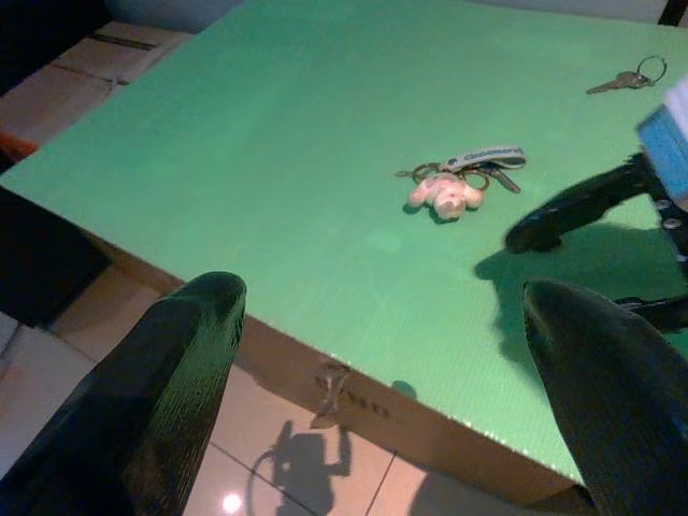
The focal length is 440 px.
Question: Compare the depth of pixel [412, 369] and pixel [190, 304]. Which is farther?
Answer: Pixel [412, 369]

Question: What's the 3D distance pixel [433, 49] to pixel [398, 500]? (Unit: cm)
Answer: Roughly 66.5 cm

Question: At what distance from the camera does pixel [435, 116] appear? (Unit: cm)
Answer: Roughly 38.8 cm

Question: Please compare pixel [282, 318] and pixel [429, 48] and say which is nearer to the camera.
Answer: Pixel [282, 318]

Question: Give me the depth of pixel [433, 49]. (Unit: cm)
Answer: Roughly 45.1 cm

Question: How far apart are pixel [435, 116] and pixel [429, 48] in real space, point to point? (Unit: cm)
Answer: Roughly 11.4 cm

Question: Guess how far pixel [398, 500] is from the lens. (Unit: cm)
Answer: Roughly 71.8 cm

